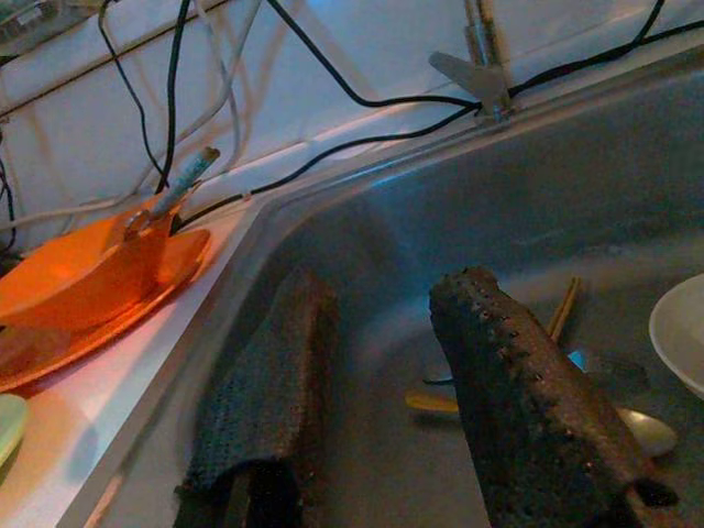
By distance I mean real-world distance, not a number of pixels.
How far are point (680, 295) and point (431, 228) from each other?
0.214 m

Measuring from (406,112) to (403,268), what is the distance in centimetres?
17.9

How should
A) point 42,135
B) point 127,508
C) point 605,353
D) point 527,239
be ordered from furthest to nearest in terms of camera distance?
point 42,135, point 527,239, point 605,353, point 127,508

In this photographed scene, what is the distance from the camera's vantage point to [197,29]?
18.09 inches

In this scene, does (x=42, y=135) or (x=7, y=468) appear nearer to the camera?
(x=7, y=468)

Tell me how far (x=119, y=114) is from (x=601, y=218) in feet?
1.774

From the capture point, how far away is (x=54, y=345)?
36.2 cm

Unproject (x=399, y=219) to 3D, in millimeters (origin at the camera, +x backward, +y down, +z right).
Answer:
(-450, -40, 48)

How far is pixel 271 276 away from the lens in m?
0.373

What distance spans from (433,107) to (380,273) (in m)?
0.196

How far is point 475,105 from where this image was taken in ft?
1.548

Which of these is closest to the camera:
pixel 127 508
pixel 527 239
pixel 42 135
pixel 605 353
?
pixel 127 508

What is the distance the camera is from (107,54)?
48.0 cm

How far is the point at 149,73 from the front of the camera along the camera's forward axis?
1.598 feet

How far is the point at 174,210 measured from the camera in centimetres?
37.9

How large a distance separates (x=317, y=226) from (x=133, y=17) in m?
0.293

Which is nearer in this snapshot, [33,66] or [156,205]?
[156,205]

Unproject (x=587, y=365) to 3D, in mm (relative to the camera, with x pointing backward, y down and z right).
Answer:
(-353, 86, 188)

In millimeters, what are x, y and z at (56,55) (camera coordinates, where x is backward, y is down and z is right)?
(-486, -225, -328)

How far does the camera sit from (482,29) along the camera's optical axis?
1.402 ft

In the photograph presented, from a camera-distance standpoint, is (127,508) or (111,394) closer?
(127,508)

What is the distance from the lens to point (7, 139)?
0.567 meters

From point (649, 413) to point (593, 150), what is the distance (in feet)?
0.736
